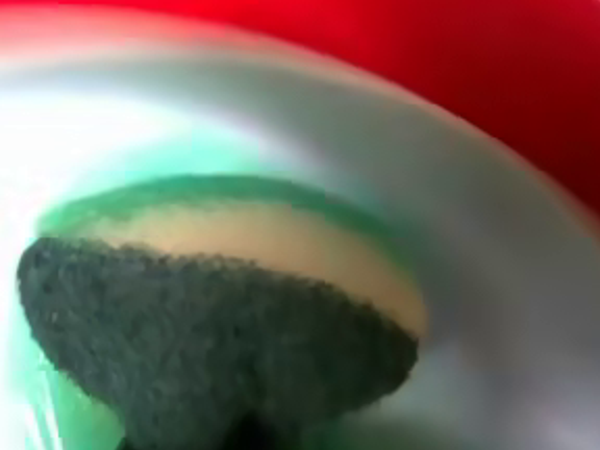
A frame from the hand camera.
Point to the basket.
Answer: I can't see the basket here.
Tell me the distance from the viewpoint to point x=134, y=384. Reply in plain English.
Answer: Somewhere near 3.3 in.
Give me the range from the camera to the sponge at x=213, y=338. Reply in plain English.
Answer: Somewhere near 3.4 in.
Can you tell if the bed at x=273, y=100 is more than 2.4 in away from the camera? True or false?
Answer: I don't see a bed.
